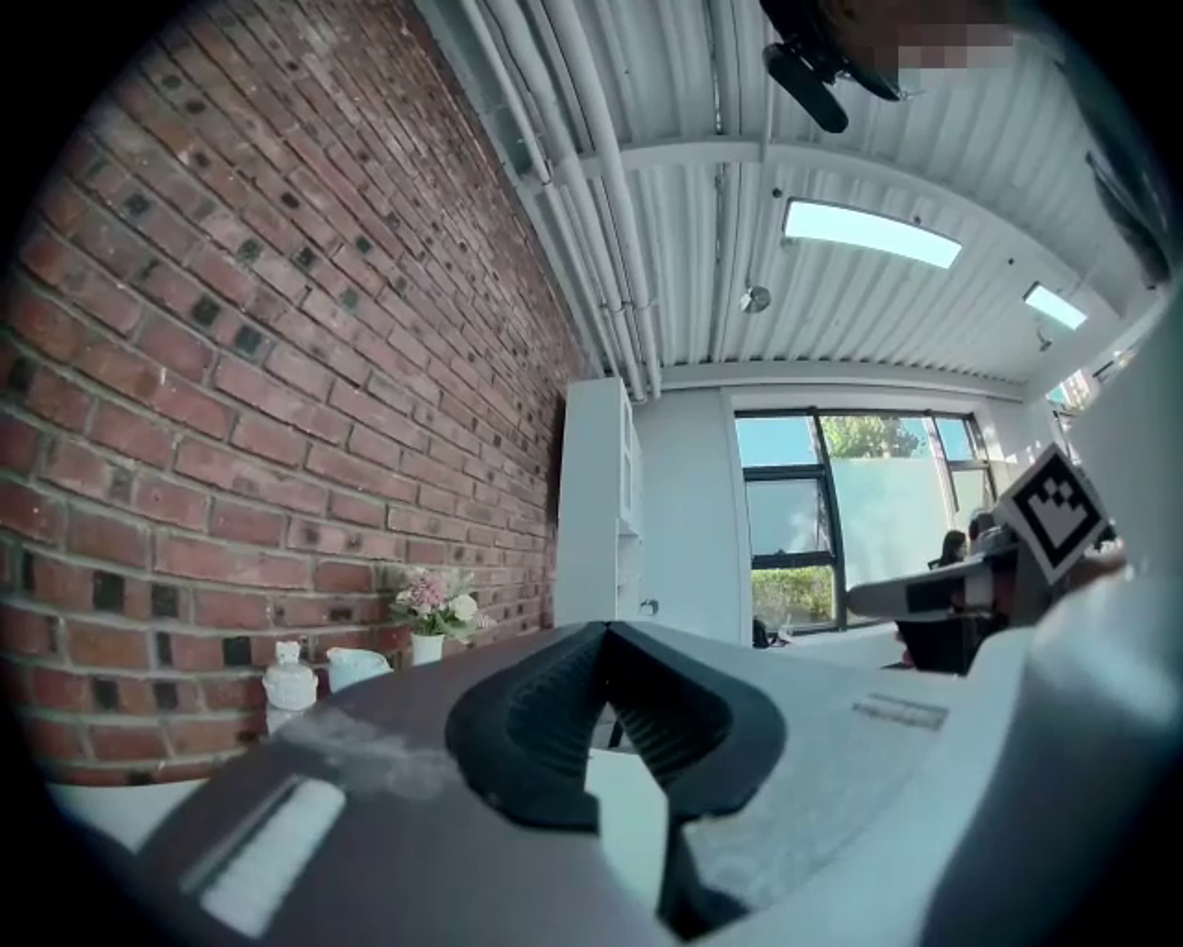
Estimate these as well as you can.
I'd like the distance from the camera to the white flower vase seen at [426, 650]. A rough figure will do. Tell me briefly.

Estimated at 38cm.

